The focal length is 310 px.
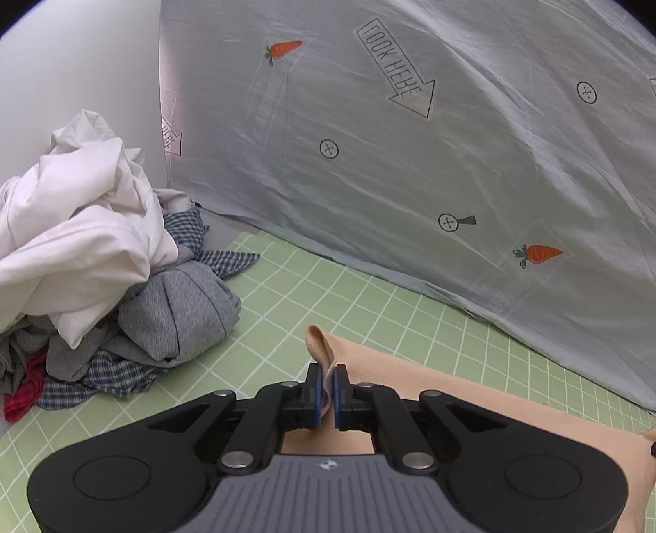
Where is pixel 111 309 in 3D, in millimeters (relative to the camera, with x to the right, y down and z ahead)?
(-191, 10, 222)

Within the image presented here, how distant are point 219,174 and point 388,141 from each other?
0.337m

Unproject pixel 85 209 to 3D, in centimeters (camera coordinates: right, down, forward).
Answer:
(-18.9, -6.9, 17.6)

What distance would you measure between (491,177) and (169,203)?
1.489 ft

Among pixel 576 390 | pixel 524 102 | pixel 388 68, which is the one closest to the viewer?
pixel 524 102

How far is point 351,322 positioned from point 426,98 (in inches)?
11.41

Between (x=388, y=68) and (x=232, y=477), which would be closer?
(x=232, y=477)

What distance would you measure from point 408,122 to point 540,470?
1.222 feet

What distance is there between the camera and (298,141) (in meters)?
0.408

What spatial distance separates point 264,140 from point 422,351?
394 mm

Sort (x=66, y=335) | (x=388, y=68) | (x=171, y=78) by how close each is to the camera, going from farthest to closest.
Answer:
1. (x=171, y=78)
2. (x=388, y=68)
3. (x=66, y=335)

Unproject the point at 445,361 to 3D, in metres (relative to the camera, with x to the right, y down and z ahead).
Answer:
(0.143, 0.076, 0.347)

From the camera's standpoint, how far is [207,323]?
276mm

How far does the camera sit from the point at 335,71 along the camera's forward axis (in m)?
0.320

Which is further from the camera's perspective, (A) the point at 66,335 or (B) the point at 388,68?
(B) the point at 388,68

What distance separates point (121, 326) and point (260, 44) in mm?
442

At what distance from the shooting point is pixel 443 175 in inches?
13.30

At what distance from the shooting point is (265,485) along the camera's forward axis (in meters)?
0.053

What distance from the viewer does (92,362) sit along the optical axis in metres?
0.221

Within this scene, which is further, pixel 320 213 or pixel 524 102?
pixel 320 213

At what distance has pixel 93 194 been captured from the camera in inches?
7.43

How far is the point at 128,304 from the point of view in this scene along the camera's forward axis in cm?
24.0

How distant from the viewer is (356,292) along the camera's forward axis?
0.415 meters
